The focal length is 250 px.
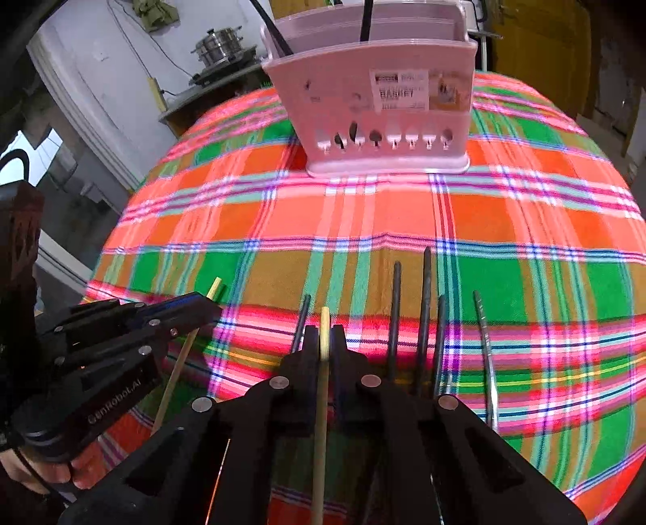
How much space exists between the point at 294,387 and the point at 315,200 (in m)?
0.149

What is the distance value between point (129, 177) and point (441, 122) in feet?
4.840

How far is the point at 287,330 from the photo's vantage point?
0.147 meters

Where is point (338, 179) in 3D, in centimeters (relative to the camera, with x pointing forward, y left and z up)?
(19.8, -1.4, 7.6)

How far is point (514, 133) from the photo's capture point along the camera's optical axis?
0.558 feet

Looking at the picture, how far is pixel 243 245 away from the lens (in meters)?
0.191

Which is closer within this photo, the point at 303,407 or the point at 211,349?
the point at 303,407

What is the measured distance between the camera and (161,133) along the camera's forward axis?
1.045m

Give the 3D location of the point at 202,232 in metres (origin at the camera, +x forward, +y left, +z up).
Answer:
(0.216, 0.113, 0.037)

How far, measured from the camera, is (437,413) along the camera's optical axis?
6.1 cm

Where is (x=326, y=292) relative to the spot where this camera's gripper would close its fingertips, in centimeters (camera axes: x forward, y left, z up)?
(2.3, -0.2, 2.4)

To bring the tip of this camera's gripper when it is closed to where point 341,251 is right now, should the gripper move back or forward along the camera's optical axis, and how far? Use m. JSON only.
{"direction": "forward", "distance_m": 0.034}

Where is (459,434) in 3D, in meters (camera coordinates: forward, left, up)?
(0.050, -0.039, -0.046)

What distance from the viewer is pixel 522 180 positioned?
0.146 m

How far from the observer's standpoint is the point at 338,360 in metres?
0.092

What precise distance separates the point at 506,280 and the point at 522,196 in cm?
8.1

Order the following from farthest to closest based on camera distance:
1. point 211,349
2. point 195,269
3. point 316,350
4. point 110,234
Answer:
point 110,234 → point 195,269 → point 211,349 → point 316,350

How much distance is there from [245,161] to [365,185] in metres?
0.147

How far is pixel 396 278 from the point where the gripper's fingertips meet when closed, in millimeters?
56

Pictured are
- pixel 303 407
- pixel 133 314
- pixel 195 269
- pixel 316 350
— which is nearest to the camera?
pixel 303 407

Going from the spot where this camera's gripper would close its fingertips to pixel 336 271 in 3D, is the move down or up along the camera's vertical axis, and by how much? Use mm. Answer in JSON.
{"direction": "up", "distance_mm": 37}

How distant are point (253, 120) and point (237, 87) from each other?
43.89 inches

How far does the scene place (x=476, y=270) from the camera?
0.129 meters

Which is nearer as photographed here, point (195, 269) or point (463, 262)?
point (463, 262)

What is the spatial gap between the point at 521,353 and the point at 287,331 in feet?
0.459

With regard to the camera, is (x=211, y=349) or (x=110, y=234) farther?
(x=110, y=234)

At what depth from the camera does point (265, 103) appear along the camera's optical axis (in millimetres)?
345
